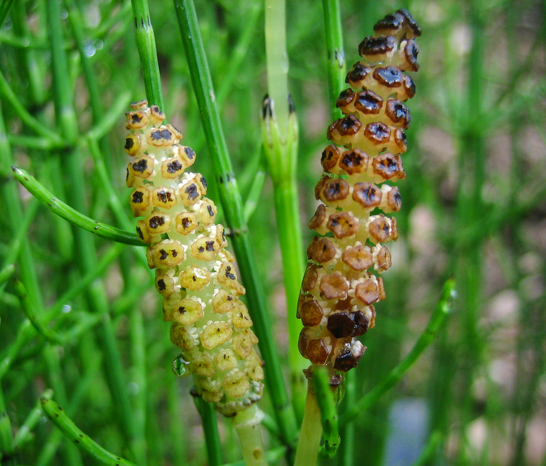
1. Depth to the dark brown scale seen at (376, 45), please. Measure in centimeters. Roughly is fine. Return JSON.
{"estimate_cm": 5}
